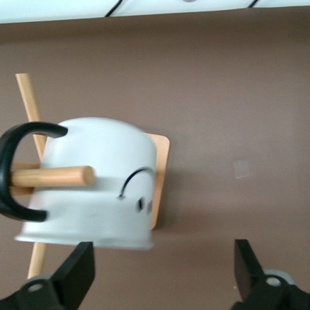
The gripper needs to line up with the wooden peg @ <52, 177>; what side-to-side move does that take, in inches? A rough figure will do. The left/right gap between the gripper fingers and the wooden peg @ <52, 177> measures 2 inches to the left.
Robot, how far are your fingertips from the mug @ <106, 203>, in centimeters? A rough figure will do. The mug @ <106, 203> is located 5 centimeters from the end effector's fingertips.
